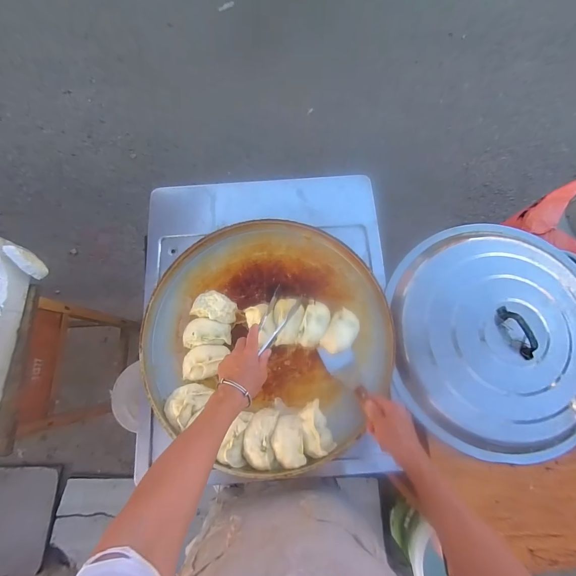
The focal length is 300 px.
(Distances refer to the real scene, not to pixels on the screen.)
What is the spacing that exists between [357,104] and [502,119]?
835mm

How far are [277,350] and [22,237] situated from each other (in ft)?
5.371

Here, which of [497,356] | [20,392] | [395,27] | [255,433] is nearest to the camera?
[255,433]

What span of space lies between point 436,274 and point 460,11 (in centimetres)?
210.8

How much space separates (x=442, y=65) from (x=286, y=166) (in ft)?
4.040

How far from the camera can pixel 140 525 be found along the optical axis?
0.299 m

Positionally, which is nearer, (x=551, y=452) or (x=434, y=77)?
(x=551, y=452)

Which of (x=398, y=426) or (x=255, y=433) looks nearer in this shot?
(x=398, y=426)

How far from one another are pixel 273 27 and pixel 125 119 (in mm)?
1049

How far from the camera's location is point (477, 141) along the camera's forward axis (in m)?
1.672

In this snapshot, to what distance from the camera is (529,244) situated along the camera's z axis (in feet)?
2.460

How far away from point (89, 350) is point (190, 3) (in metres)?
2.097

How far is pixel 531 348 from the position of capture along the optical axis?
649mm

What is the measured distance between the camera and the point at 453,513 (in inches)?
15.73

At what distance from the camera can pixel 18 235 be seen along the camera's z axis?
153.4cm

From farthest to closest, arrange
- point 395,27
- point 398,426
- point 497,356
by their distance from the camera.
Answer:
point 395,27, point 497,356, point 398,426

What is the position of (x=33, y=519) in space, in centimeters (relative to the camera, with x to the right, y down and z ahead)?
(-105.4, 95.8, 122.7)

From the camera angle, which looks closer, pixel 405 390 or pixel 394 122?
pixel 405 390

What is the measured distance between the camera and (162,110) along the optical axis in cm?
171.4

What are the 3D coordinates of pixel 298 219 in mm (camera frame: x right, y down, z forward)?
(29, -190, 820)

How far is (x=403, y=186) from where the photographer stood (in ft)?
5.432

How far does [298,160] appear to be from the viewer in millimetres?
1717

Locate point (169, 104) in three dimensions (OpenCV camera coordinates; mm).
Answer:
(-683, -1058, 1713)
